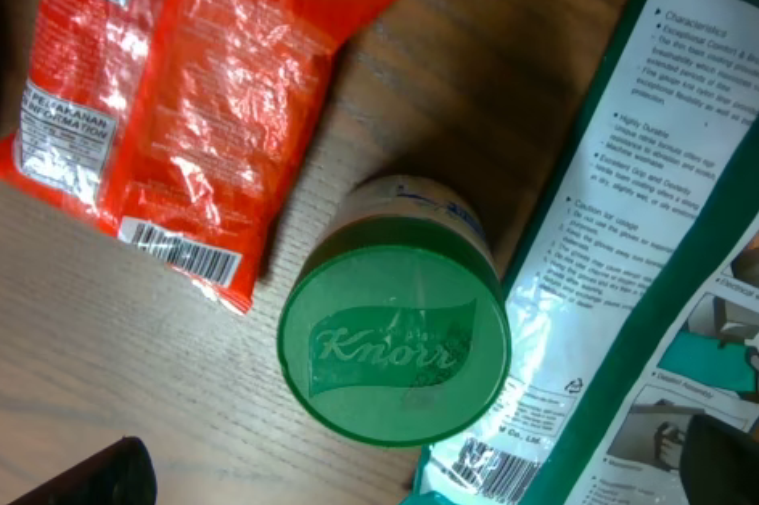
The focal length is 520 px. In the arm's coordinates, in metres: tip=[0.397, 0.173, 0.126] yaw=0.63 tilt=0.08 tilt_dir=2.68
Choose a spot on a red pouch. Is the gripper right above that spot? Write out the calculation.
Red pouch: pixel (174, 95)
Spot straight below the gripper: (411, 339)
Error right in the image ≈ -0.078 m
Error up in the image ≈ 0.062 m
Image right, in the arm's axes = (cos(yaw), sin(yaw)) = (cos(0.63), sin(0.63)) = (0.808, 0.589)
Image up, in the arm's axes = (-sin(yaw), cos(yaw)) = (-0.589, 0.808)
Move = error right · image right + error up · image up = -0.078 · (0.808, 0.589) + 0.062 · (-0.589, 0.808) = (-0.100, 0.004) m
Goal = tip + move = (0.397, 0.173) + (-0.100, 0.004) = (0.297, 0.177) m
Distance to move = √((-0.100)² + 0.004²) = 0.100 m
Lined up (within 0.02 m)? 0.100 ≥ 0.02, so no
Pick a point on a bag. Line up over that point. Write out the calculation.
Bag: pixel (553, 483)
Spot straight below the gripper: (411, 339)
Error right in the image ≈ 0.066 m
Error up in the image ≈ -0.111 m
Image right, in the arm's axes = (cos(yaw), sin(yaw)) = (cos(0.63), sin(0.63)) = (0.808, 0.589)
Image up, in the arm's axes = (-sin(yaw), cos(yaw)) = (-0.589, 0.808)
Move = error right · image right + error up · image up = 0.066 · (0.808, 0.589) + (-0.111) · (-0.589, 0.808) = (0.119, -0.051) m
Goal = tip + move = (0.397, 0.173) + (0.119, -0.051) = (0.516, 0.122) m
Distance to move = √(0.119² + (-0.051)²) = 0.129 m
Lined up before moving (within 0.02 m)? 0.129 ≥ 0.02, so no
